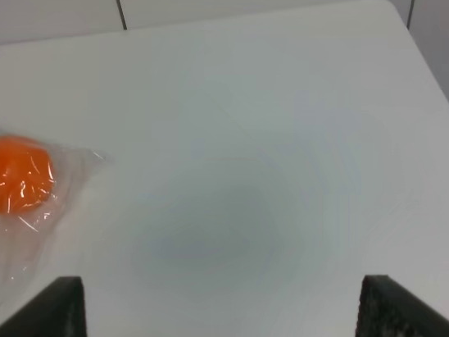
hmm, the orange fruit near (10, 173)... left of my hand or right? left
How far does the hand have to reach forward to get level with the orange fruit near (10, 173)? 352 mm
